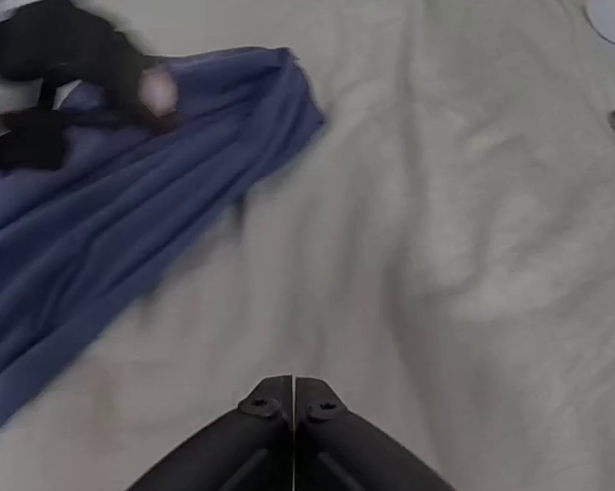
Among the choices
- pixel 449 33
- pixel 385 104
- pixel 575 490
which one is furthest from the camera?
pixel 449 33

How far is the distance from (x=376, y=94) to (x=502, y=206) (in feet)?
0.469

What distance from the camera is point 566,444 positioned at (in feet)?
0.567

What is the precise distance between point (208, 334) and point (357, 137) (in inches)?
6.89

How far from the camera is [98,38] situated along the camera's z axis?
0.566 ft

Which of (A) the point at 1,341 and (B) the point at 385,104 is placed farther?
(B) the point at 385,104

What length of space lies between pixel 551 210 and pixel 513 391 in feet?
0.393

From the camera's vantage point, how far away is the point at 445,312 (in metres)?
0.225

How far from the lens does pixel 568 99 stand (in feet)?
0.971

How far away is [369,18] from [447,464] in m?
0.403

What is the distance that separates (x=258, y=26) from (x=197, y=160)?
0.235 meters

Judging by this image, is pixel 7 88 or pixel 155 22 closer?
pixel 7 88

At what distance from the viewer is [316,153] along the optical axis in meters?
0.306

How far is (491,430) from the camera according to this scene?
0.611 feet

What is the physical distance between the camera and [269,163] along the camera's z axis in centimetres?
29.9

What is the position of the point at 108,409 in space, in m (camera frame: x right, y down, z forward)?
(-0.111, 0.096, 0.218)

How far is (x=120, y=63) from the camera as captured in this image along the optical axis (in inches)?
7.20

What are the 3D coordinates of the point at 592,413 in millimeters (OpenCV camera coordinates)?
(142, 88, 177)

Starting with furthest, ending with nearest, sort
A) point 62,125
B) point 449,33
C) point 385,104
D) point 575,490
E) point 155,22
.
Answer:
point 155,22
point 449,33
point 385,104
point 62,125
point 575,490

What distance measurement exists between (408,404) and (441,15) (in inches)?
14.72

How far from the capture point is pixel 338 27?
0.401 meters

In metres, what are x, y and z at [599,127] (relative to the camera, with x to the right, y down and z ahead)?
(0.226, -0.085, 0.275)

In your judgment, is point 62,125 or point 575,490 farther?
point 62,125
